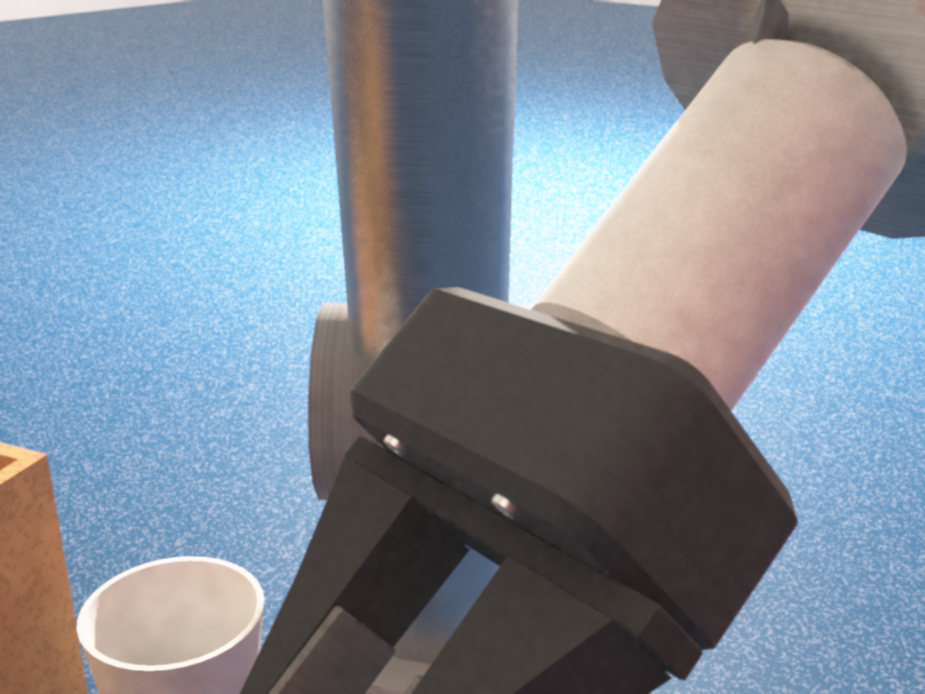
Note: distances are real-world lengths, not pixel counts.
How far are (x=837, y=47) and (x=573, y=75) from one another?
7.680ft

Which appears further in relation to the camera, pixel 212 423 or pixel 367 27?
pixel 212 423

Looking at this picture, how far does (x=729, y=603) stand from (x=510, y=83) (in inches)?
12.62

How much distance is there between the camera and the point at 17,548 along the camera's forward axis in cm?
53.7

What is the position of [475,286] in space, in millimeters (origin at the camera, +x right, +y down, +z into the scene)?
(6, -28, 501)

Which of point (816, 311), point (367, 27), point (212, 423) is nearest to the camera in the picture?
point (367, 27)

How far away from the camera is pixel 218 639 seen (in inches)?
23.36

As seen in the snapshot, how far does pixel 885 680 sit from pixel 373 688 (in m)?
0.303

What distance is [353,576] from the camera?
20.4cm

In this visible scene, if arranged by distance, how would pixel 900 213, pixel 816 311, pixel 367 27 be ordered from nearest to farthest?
pixel 900 213
pixel 367 27
pixel 816 311

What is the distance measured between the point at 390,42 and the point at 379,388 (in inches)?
9.86

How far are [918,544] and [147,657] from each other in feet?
1.732

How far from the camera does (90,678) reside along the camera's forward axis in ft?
2.118

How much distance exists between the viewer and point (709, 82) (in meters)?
0.221

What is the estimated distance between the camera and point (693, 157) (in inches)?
8.07

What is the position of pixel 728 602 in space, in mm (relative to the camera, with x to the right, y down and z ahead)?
(45, 43, 184)

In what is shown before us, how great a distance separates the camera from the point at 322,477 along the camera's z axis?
550 millimetres

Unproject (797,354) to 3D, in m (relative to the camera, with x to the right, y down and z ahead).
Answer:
(0.329, 0.007, 1.076)

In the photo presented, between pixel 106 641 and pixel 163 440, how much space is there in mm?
363

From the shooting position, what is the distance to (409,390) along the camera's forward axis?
0.203 m

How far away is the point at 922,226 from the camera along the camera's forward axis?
237 millimetres

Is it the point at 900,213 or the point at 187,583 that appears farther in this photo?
the point at 187,583

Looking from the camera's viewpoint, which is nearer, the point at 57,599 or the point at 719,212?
the point at 719,212
